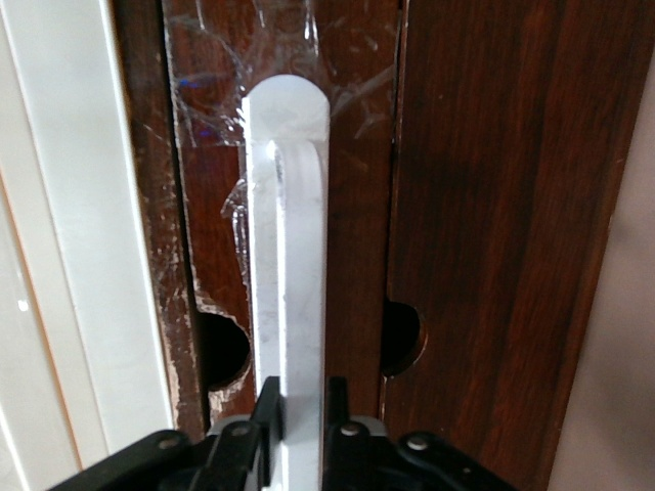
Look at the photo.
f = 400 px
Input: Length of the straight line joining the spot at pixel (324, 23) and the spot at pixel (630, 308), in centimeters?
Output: 18.3 centimeters
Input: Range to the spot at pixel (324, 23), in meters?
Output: 0.134 meters
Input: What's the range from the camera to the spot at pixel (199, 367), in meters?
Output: 0.165 meters
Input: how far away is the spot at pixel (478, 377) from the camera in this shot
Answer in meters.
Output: 0.201 meters
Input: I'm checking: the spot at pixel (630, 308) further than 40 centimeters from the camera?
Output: nope
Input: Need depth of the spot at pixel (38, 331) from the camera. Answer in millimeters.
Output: 146 millimeters
